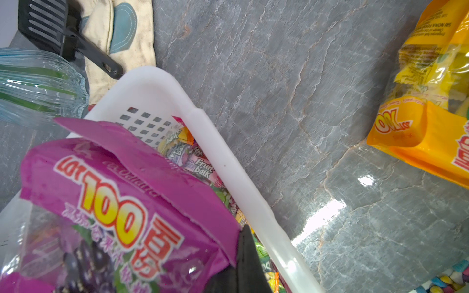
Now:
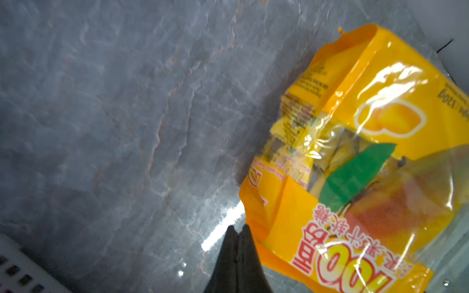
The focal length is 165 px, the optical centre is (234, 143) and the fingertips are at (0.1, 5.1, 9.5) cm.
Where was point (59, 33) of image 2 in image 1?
[249, 19]
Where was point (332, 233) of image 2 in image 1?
out of view
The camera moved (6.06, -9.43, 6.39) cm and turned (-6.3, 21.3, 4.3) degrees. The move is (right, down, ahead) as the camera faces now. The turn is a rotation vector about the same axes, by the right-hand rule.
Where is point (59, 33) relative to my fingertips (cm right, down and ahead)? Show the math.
Match in image 1: (249, 19)
Lens distortion: small
Corrected for the turn = (249, 19) rotated by (6.3, -21.3, -4.3) degrees = (173, -18)
Parallax in x = 173 - 59 = 114 px
Pixels from centre = 173 - 234 = -61 px
Depth = (focal length * move right - pixels from centre * move ahead) / parallax = (165 * 6.06 - (-61) * 6.39) / 114 = (999.9 - (-389.79)) / 114 = 1389.69 / 114 = 12.2 cm
Right of the camera ≈ -13.1 cm
Down from the camera ≈ -7.6 cm
From the fingertips = (right, down, depth) - fingertips = (-13.1, -7.6, 12.2) - (0.1, 5.1, 9.5) = (-13.2, -12.7, 2.7) cm
Would the fingertips close on that exact spot? no
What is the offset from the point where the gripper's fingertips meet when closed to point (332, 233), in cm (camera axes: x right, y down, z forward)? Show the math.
Match in image 1: out of view, so can't triangulate
Estimated depth ≈ 10.2 cm
Right of the camera ≈ 6.1 cm
Down from the camera ≈ 5.2 cm
From the fingertips = (right, down, depth) - fingertips = (6.1, 5.2, 10.2) - (0.1, 5.1, 9.5) = (6.0, 0.1, 0.7) cm
Would the fingertips close on that exact spot? no
